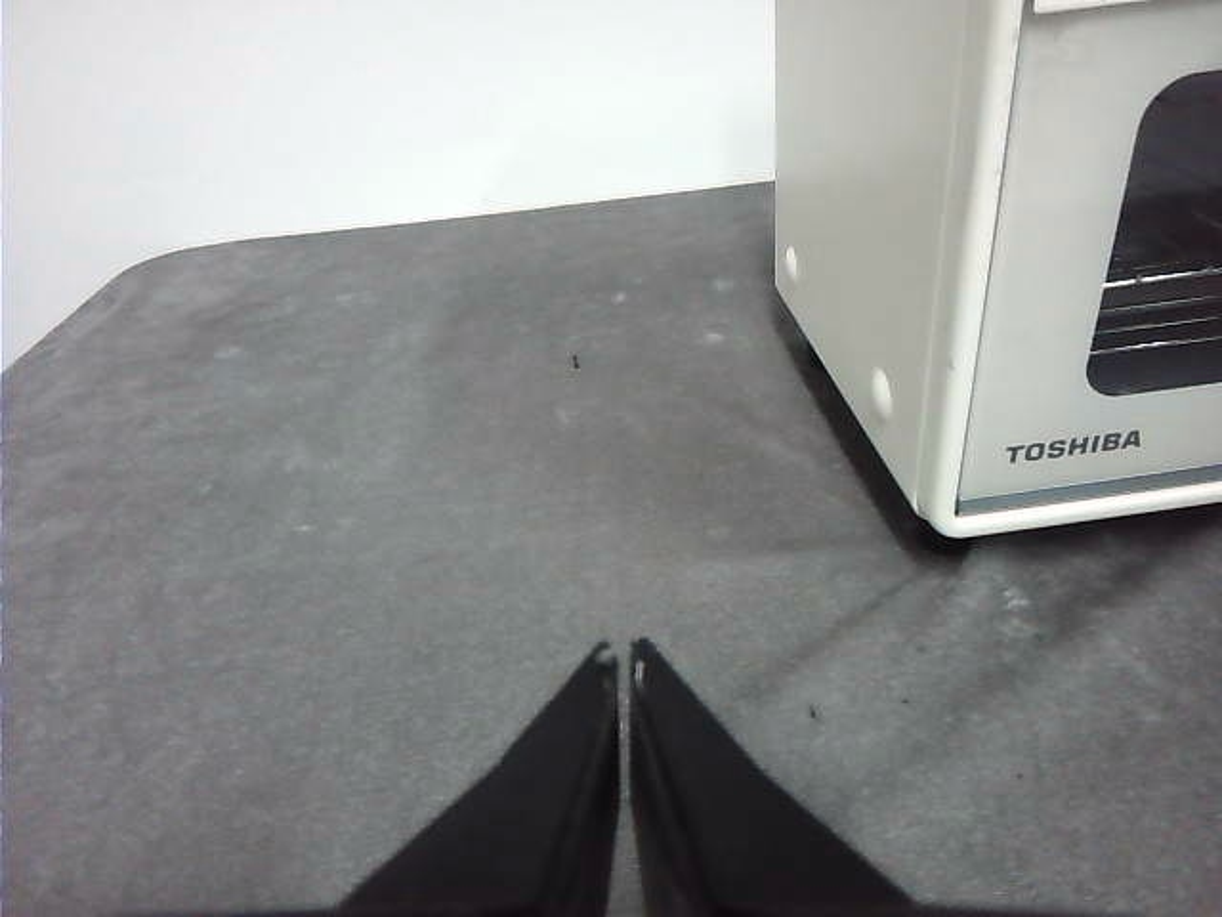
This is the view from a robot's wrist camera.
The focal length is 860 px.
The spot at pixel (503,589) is 0 inches above the tabletop.
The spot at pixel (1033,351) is 3 inches above the tabletop.
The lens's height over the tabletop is 8 inches.
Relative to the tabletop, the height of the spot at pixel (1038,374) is 3 inches.
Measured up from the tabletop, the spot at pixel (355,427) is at 0 inches.
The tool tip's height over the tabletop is 4 inches.
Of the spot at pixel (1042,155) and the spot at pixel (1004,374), the spot at pixel (1004,374) is lower.
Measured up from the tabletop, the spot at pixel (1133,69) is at 6 inches.
